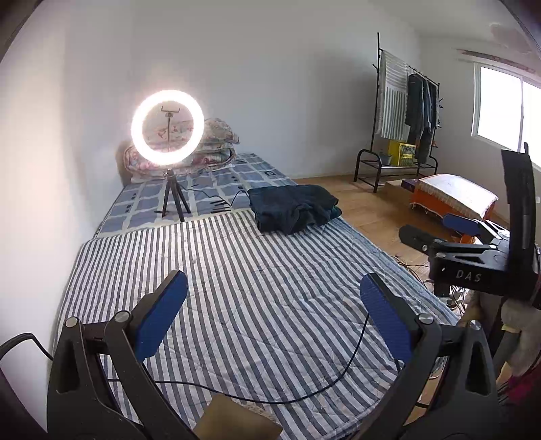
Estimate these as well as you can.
Check whether the dark navy garment seen at (293, 208) measures more than 8 inches from side to side. Return a boolean. True
How far is the dark navy garment seen at (293, 208) from where the picture was taken (inches)? 28.3 inches
I need to know which of the clothes rack seen at (406, 112) and the striped bed cover seen at (237, 271) is farther from the camera. The clothes rack
